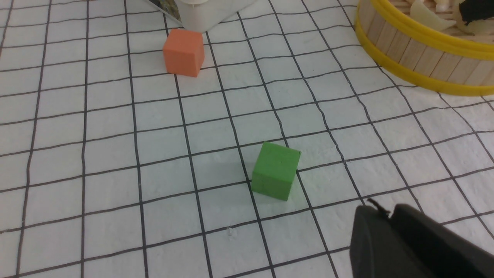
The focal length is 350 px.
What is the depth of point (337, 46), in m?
0.434
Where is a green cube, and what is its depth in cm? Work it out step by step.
Position in the image: (275, 168)
Opposite edges: (267, 195), (282, 146)
Span in pixels = sqrt((282 - 267)**2 + (195 - 146)**2) = 51 px
Actual span ~ 4.5 cm
Depth = focal length * actual span / span in pixels = 350 * 4.5 / 51 = 30.9 cm
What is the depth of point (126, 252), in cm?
27.8
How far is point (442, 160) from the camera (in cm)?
34.0
